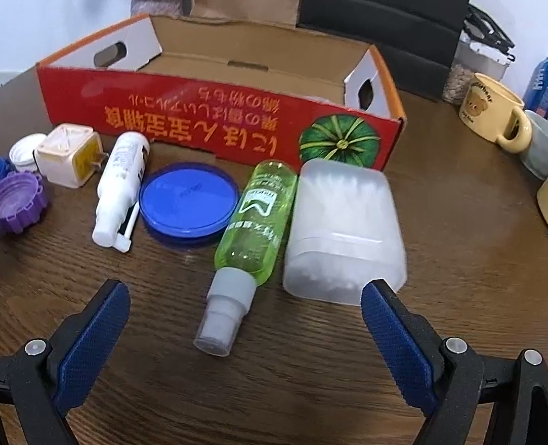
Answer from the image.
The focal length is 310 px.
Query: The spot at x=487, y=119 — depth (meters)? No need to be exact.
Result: 0.36 m or so.
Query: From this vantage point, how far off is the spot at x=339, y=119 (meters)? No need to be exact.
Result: Roughly 0.20 m.
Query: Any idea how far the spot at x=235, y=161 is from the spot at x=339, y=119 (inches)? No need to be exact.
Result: About 4 in apart.
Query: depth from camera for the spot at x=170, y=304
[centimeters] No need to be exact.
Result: I'd estimate 16 cm.
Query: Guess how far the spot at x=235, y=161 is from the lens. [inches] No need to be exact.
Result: Somewhere near 10 in.
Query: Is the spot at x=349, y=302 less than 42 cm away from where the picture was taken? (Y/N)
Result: Y
